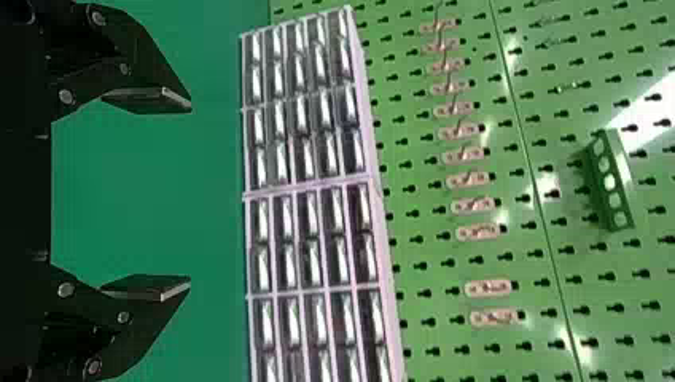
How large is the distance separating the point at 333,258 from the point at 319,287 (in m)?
0.048

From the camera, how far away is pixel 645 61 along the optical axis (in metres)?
0.623

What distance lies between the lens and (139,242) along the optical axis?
0.363 metres

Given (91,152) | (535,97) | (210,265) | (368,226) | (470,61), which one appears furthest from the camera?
(470,61)

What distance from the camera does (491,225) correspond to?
0.626m

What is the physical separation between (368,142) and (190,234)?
31.2 centimetres

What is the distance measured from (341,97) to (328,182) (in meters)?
0.138

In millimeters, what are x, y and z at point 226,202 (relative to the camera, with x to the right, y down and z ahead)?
(-176, 14, 540)

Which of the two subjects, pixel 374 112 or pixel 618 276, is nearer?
pixel 618 276

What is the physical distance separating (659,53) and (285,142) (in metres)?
0.696

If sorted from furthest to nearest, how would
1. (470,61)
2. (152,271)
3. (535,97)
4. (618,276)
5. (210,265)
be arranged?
1. (470,61)
2. (535,97)
3. (618,276)
4. (210,265)
5. (152,271)

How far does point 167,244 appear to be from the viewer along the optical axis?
15.91 inches

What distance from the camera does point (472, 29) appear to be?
717mm

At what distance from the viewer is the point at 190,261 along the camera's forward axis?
43.6 centimetres

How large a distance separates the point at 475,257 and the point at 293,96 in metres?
0.431

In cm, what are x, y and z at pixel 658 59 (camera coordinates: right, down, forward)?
(58.0, -24.5, 61.9)

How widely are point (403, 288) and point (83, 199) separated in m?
0.512

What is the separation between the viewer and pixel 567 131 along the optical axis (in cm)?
62.9

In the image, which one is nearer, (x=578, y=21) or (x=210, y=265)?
(x=210, y=265)

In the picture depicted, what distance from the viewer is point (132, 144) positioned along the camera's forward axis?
1.206ft

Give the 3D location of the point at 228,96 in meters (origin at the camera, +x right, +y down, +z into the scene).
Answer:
(-0.192, -0.170, 0.594)

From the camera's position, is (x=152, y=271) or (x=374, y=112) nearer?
(x=152, y=271)

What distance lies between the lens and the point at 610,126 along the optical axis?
614 millimetres
